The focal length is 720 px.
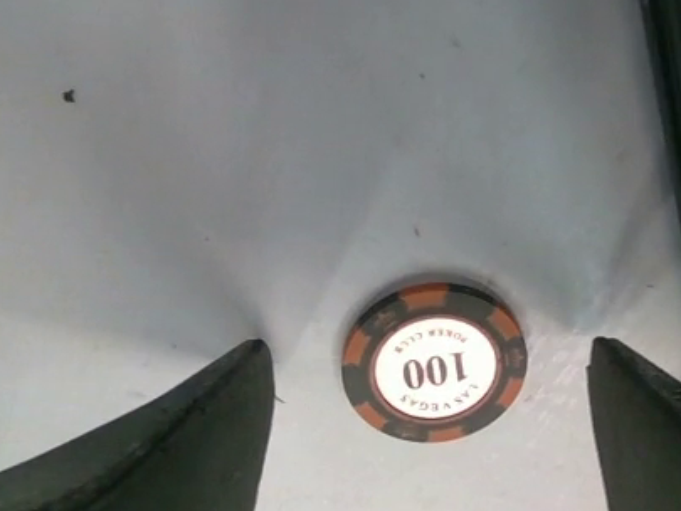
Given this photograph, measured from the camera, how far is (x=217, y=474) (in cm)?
11.5

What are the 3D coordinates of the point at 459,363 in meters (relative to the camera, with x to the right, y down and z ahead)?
(0.026, 0.023, 0.154)

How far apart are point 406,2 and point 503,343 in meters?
0.072

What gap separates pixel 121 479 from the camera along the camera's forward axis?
8.3 centimetres

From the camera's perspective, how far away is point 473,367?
0.506 ft

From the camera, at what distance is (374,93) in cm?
13.0

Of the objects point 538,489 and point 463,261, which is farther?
point 538,489

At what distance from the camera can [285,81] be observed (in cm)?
13.0

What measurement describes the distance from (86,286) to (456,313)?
0.241 feet

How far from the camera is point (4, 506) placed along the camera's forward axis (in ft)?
0.234

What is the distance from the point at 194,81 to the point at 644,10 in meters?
0.077

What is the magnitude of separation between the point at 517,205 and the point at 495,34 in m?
0.033

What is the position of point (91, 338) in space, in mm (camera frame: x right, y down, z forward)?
(-50, 17, 154)

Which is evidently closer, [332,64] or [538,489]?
[332,64]

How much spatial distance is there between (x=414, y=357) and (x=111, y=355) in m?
0.062

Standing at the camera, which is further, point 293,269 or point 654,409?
point 293,269

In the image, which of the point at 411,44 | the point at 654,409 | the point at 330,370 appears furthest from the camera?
the point at 330,370

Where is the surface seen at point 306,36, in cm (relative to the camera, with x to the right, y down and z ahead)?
(-0.5, -3.8, 12.6)

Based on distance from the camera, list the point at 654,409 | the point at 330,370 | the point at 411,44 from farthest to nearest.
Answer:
the point at 330,370
the point at 411,44
the point at 654,409

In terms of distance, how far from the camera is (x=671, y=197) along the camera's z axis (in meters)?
0.138

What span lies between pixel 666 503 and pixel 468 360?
2.47 inches

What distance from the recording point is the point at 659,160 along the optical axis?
134 mm

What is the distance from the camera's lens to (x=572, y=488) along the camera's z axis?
0.172 metres
